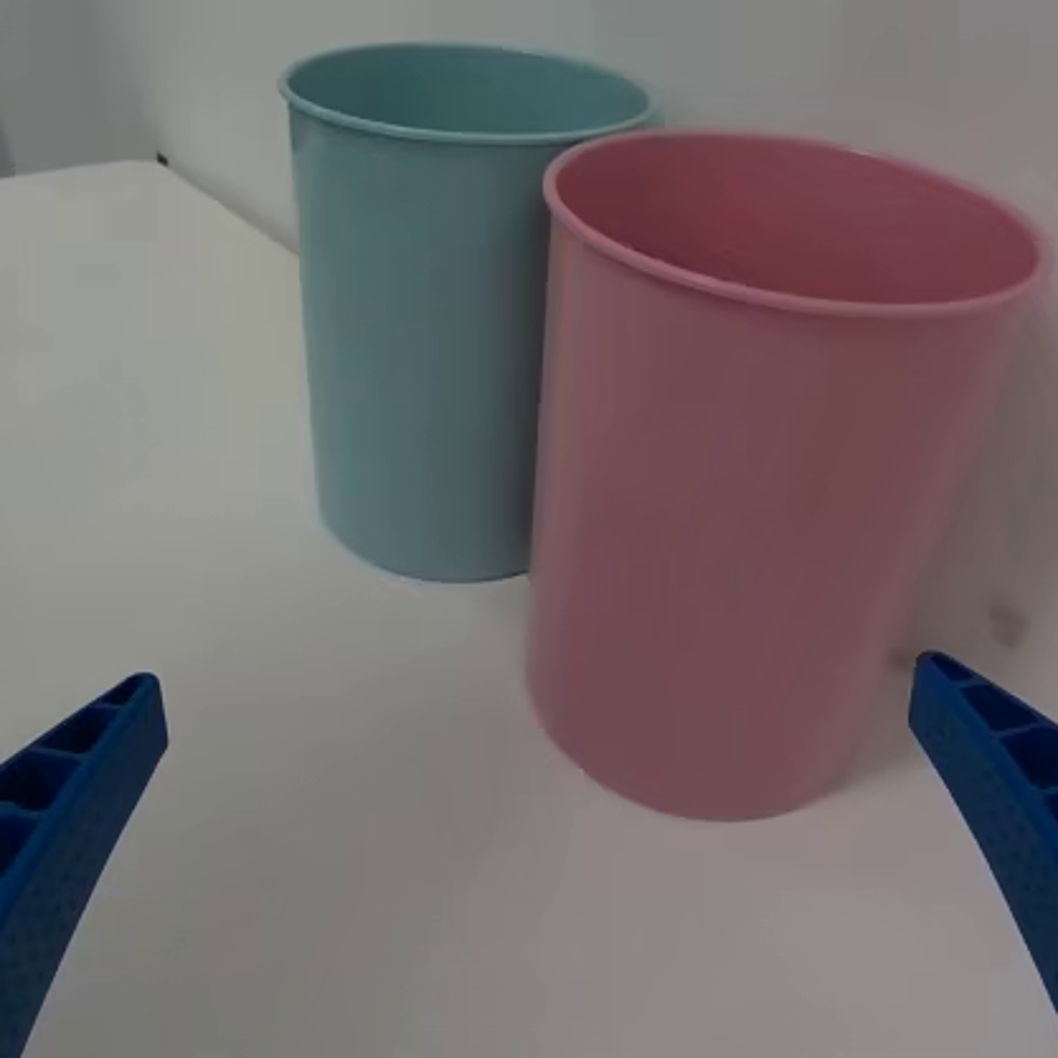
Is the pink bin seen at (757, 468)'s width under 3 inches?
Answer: No.
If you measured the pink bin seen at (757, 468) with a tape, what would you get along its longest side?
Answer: Measured end to end, the pink bin seen at (757, 468) is approximately 10 inches.
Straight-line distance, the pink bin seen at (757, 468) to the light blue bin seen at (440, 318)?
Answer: The vector from the pink bin seen at (757, 468) to the light blue bin seen at (440, 318) has a length of 6 inches.
